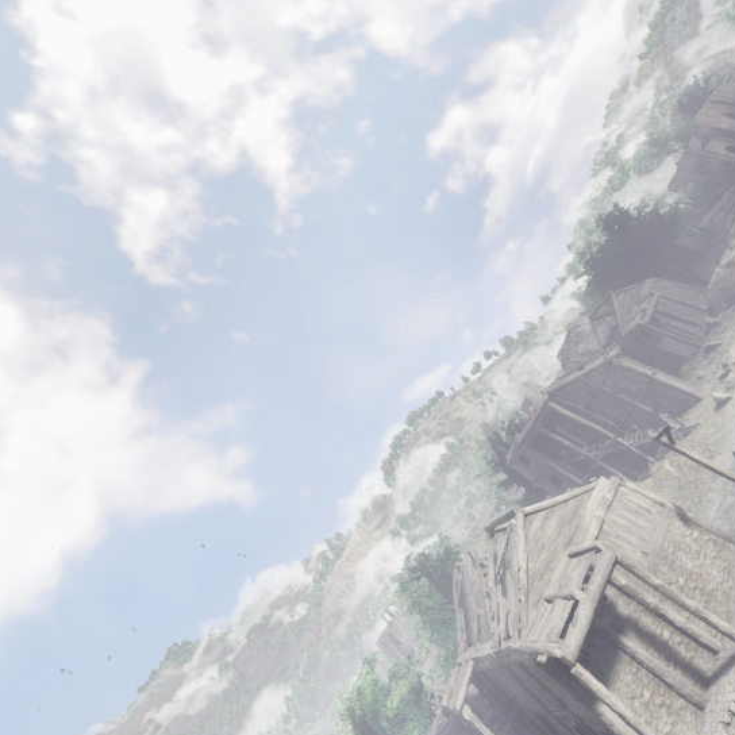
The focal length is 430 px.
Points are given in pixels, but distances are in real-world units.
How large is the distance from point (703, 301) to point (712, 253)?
1261 cm

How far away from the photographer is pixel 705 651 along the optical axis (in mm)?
17515

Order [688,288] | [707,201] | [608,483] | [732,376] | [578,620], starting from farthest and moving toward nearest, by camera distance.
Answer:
[707,201]
[688,288]
[732,376]
[608,483]
[578,620]

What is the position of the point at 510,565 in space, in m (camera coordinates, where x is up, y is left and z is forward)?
(-8.98, -6.57, 20.36)

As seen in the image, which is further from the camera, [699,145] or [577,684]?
[699,145]

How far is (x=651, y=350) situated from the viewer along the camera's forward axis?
133 ft

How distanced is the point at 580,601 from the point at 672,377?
2554 cm

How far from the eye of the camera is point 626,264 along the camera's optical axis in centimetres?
4999

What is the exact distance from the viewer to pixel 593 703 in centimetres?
1647

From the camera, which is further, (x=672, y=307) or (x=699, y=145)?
(x=699, y=145)

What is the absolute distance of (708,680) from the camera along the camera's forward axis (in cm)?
1701

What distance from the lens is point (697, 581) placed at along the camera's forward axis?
62.6 feet

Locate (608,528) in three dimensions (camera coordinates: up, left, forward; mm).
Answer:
(-7388, -11196, 20496)

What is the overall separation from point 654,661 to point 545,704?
5892mm

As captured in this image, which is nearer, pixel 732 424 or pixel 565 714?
pixel 565 714

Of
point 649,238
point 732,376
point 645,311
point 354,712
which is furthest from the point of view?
point 649,238

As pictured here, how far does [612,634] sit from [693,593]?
434 cm

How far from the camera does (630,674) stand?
1715cm

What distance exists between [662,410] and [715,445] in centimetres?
589

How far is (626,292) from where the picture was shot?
44240 millimetres

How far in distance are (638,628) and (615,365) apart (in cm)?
2156

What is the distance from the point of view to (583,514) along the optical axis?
2104cm

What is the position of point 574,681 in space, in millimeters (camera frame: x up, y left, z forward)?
(-11687, -7797, 16906)
